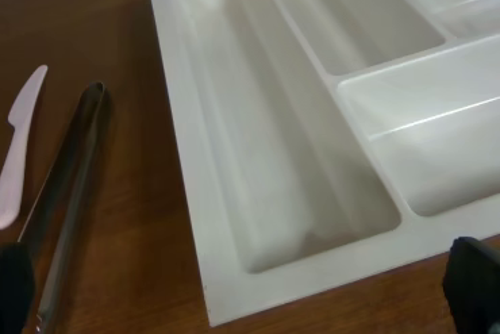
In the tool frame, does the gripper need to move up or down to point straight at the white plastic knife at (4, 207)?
down

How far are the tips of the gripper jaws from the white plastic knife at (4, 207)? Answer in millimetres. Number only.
255

